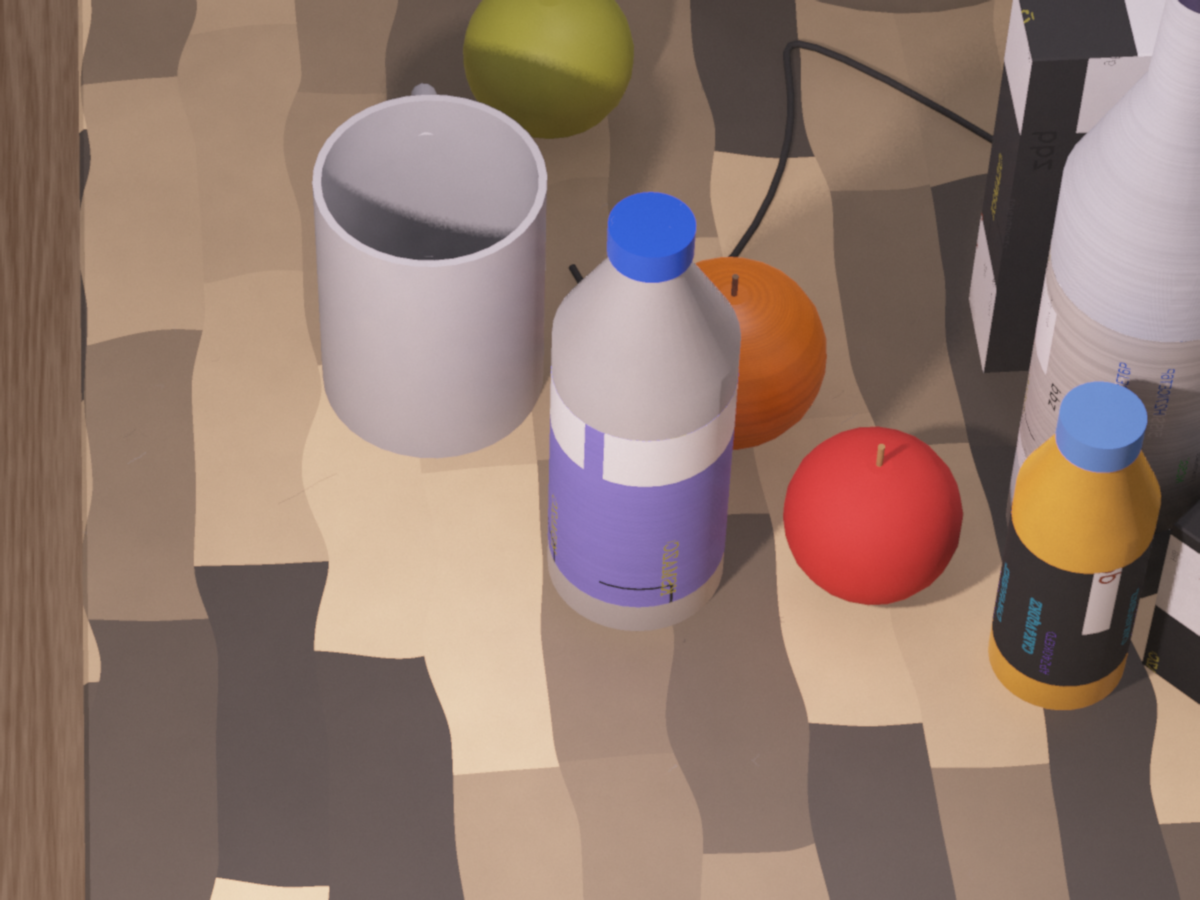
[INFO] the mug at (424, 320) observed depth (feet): 4.7
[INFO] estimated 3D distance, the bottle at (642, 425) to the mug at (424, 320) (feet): 0.4
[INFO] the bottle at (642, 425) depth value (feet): 4.4
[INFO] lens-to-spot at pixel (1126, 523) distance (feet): 4.4
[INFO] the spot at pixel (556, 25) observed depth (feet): 5.1
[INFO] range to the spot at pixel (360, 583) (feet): 4.7
